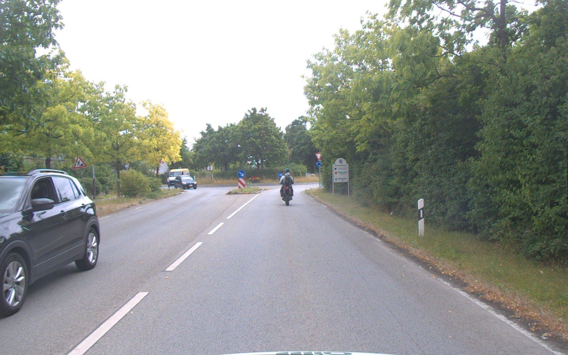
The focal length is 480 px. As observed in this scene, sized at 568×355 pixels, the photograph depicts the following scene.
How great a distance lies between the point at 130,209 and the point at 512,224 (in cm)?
1778

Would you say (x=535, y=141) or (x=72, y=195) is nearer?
(x=72, y=195)

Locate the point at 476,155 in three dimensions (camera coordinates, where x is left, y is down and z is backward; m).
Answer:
(-4.46, -0.43, -11.33)

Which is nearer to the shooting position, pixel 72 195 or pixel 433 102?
pixel 72 195

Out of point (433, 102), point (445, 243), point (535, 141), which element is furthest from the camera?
point (433, 102)

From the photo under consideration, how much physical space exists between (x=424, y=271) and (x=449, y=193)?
5.16m

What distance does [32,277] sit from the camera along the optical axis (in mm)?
5592

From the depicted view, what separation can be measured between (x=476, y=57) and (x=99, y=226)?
30.9ft

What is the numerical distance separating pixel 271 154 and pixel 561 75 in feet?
177

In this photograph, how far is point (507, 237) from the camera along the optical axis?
9693mm

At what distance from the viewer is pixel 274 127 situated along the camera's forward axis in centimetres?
6358

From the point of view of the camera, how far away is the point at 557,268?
306 inches

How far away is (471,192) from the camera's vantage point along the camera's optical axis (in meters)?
10.9

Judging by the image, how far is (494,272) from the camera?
7393 mm

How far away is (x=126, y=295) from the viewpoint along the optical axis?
5.97 meters

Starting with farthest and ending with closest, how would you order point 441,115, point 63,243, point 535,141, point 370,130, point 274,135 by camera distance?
point 274,135 → point 370,130 → point 441,115 → point 535,141 → point 63,243

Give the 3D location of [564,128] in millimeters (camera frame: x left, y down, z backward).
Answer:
(-4386, -699, -7601)

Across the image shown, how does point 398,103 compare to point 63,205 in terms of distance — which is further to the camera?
point 398,103

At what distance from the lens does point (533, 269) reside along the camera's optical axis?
25.6 feet

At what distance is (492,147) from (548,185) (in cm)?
141

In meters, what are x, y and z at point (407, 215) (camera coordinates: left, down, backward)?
(-4.01, 1.30, -16.07)

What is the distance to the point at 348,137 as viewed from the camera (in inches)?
1088

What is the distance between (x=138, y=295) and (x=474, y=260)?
224 inches
